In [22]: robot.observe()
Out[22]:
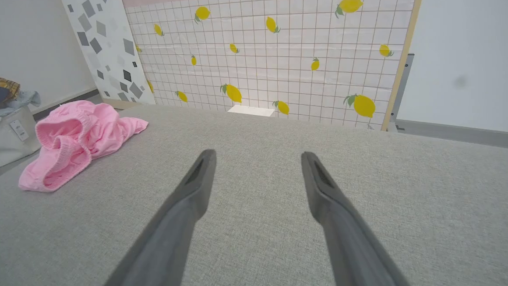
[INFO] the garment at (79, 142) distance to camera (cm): 34.2
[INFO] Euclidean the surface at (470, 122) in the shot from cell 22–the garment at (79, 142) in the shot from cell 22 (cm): 129.7
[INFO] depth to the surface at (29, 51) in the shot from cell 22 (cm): 136.0
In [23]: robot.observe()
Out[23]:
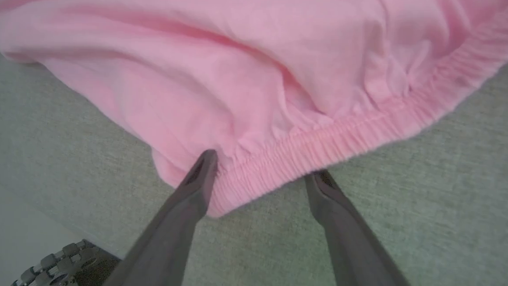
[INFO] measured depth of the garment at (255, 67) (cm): 9.8
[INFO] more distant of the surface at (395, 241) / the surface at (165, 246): surface at (395, 241)
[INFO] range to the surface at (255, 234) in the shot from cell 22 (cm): 23.4
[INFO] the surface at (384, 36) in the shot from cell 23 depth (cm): 8.0
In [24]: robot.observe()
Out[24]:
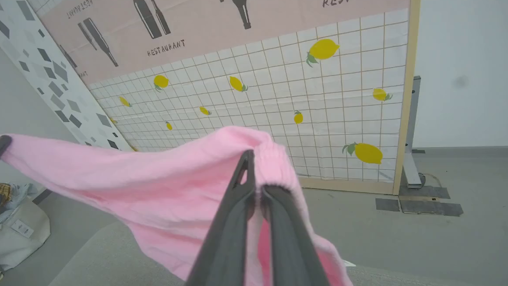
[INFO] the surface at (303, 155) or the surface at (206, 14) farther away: surface at (303, 155)
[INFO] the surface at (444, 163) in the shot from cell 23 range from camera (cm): 8.4
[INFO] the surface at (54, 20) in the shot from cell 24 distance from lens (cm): 78.4
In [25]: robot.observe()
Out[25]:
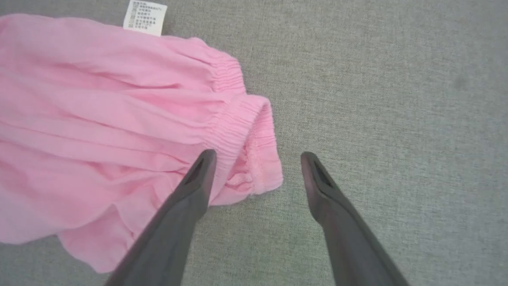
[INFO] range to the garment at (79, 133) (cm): 12.7
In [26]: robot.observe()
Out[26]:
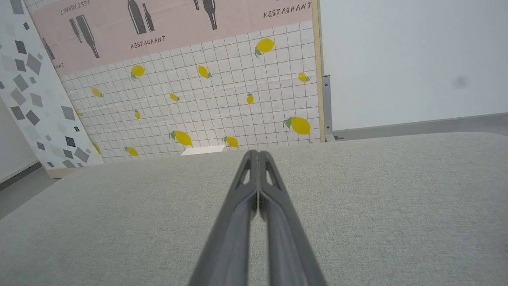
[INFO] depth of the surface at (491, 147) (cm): 34.1
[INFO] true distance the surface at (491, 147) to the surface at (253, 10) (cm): 77.0
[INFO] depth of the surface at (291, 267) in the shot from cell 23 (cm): 10.0
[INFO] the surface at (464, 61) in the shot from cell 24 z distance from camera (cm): 59.8
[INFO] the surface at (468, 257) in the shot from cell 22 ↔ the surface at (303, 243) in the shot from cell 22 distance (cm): 14.9
